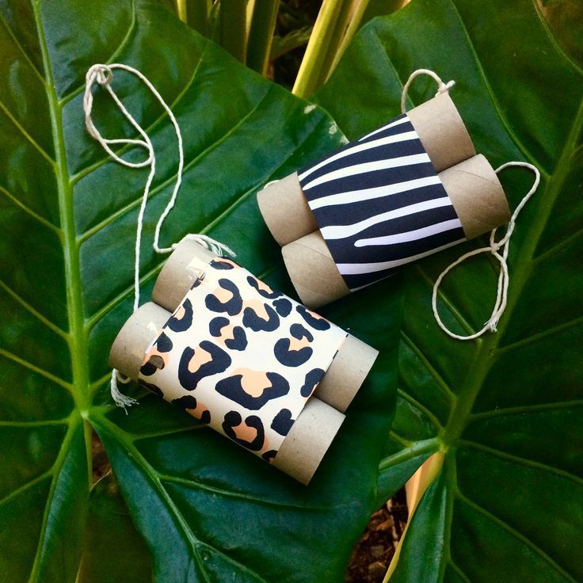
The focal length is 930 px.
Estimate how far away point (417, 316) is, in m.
0.46
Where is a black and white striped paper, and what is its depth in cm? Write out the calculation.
Pixel: (381, 204)
Edges: (373, 131), (389, 274)
Apparent size = √((389 − 373)² + (274 − 131)²) = 144 px
Real size ≈ 6.8 cm
Distance from the camera = focal length × real size ÷ apparent size = 930 × 6.8 ÷ 144 = 43.9 cm
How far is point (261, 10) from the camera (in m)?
0.53
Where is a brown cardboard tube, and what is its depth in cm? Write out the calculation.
Pixel: (476, 196)
Edges: (462, 162), (491, 230)
Apparent size = √((491 − 462)² + (230 − 162)²) = 74 px
Real size ≈ 3.4 cm
Distance from the camera = focal length × real size ÷ apparent size = 930 × 3.4 ÷ 74 = 42.7 cm
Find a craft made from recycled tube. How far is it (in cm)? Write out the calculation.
Pixel: (243, 360)
Edges: (146, 303), (343, 420)
Apparent size = √((343 − 146)² + (420 − 303)²) = 229 px
Real size ≈ 10.4 cm
Distance from the camera = focal length × real size ÷ apparent size = 930 × 10.4 ÷ 229 = 42.2 cm
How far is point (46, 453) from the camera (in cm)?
42.9
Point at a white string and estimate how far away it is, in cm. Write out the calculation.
Pixel: (145, 143)
Edges: (126, 65), (135, 402)
Apparent size = √((135 − 126)² + (402 − 65)²) = 337 px
Real size ≈ 16.2 cm
Distance from the camera = focal length × real size ÷ apparent size = 930 × 16.2 ÷ 337 = 44.7 cm
